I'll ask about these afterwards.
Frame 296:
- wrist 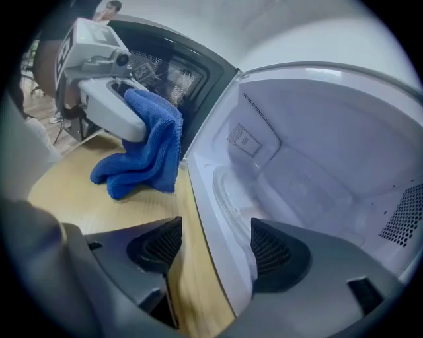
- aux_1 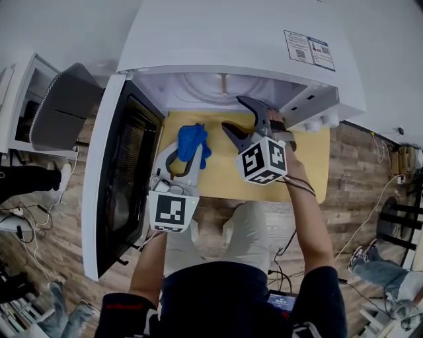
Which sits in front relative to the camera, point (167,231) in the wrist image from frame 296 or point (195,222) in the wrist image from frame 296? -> point (167,231) in the wrist image from frame 296
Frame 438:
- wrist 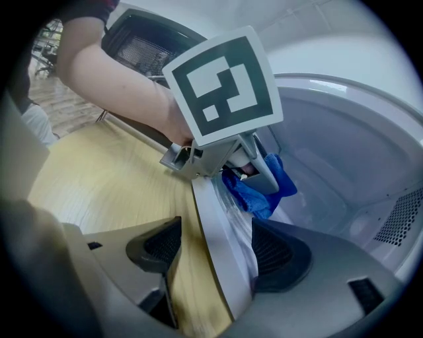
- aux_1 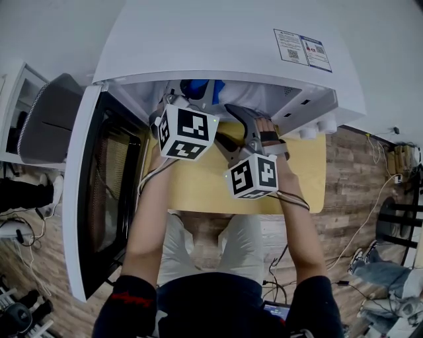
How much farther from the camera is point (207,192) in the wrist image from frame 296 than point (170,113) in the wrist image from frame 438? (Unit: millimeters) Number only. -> 41
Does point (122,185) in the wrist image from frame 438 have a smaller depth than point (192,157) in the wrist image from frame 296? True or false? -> true
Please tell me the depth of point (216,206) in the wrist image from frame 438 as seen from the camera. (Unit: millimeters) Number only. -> 121
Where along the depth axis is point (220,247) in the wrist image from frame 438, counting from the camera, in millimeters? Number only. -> 91
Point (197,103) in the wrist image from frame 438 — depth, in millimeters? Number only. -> 71
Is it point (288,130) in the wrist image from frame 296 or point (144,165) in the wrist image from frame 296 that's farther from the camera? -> point (288,130) in the wrist image from frame 296
